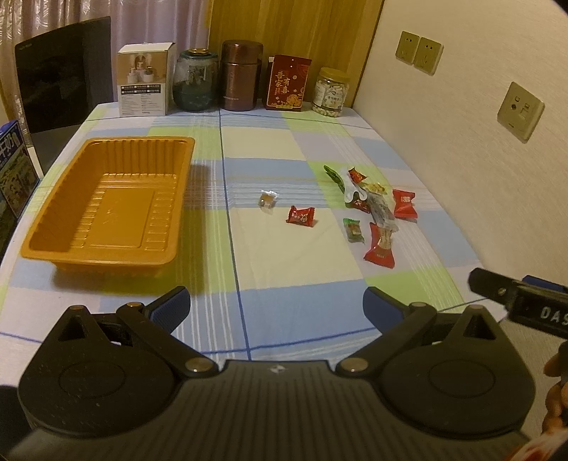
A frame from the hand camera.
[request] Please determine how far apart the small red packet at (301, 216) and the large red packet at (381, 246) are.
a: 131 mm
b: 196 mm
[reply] a
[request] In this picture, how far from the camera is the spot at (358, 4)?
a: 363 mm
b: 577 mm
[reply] b
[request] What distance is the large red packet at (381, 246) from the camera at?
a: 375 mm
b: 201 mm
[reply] a
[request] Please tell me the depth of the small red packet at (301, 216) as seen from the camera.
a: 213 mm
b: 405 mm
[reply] b
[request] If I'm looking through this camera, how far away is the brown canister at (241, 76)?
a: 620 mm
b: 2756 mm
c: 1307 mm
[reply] a
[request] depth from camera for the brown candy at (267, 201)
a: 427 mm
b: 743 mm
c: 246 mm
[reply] a
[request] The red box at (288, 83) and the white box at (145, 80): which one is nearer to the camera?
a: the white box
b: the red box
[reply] a
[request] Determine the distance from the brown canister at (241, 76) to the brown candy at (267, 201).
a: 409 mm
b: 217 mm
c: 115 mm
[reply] a
